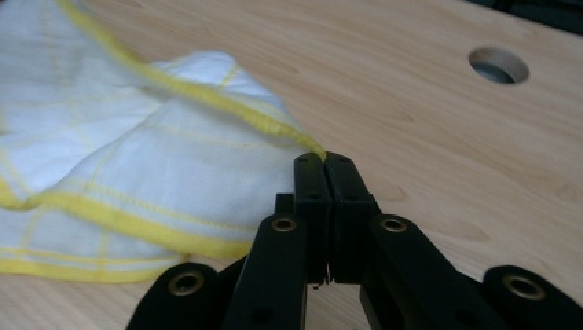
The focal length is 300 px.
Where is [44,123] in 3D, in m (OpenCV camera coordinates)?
(-0.163, -0.027, 0.196)

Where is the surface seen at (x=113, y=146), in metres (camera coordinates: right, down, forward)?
(-0.110, -0.011, 0.185)

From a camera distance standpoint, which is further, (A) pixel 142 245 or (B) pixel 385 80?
(B) pixel 385 80

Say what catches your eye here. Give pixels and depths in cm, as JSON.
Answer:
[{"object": "cloth", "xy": [138, 158], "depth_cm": 17.9}]

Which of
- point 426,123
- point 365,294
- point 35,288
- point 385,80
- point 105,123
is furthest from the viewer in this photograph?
point 385,80

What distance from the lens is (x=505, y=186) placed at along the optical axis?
0.629 feet

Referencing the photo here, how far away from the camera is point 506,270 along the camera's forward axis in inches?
2.30

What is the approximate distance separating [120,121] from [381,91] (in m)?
0.191

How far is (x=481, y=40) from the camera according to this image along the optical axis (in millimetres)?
274

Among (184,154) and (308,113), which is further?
(308,113)

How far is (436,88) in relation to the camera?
0.783 ft

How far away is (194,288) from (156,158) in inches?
5.48

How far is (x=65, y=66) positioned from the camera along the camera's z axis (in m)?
0.221

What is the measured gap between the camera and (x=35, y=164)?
182 mm

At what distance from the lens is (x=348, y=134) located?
21.1 centimetres

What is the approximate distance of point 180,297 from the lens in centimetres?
5.5

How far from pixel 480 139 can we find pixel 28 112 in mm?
313

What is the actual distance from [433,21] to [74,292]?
0.351 metres
